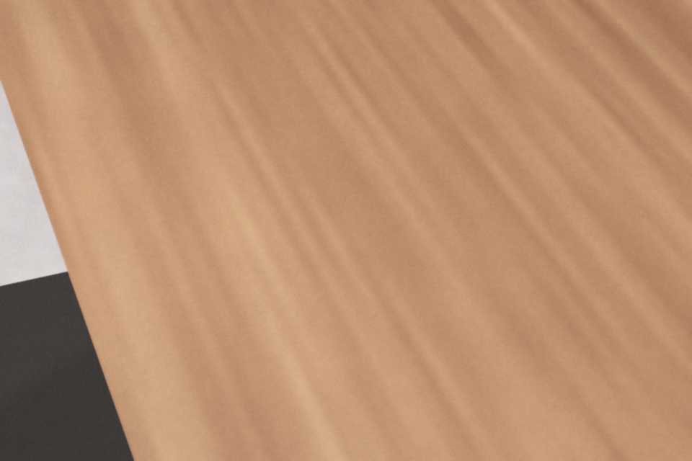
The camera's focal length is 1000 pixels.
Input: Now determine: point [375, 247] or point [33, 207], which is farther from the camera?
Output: Point [33, 207]
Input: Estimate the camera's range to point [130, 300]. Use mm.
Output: 145 millimeters
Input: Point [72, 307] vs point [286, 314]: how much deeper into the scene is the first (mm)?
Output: 430 millimeters
